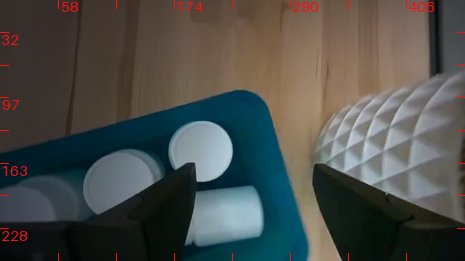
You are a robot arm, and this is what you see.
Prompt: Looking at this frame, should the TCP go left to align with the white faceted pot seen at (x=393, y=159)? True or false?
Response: false

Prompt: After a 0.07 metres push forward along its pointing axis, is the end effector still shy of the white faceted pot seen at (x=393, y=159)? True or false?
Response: false

